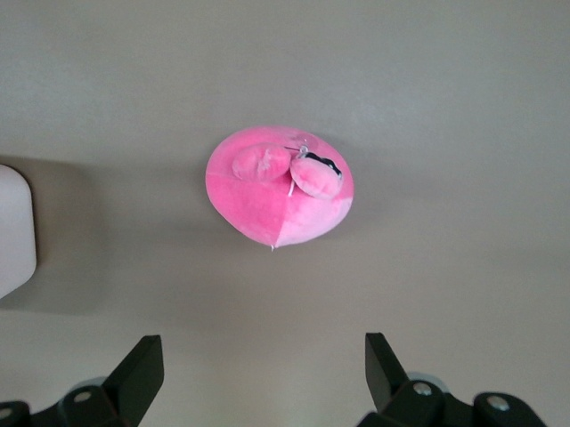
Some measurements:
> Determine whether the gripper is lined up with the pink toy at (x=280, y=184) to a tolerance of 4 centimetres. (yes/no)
no
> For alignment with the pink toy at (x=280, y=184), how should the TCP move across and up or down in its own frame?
It's 0.5 centimetres to the right and 6.8 centimetres up.
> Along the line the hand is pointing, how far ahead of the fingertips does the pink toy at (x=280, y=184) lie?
20.4 centimetres in the pointing direction.
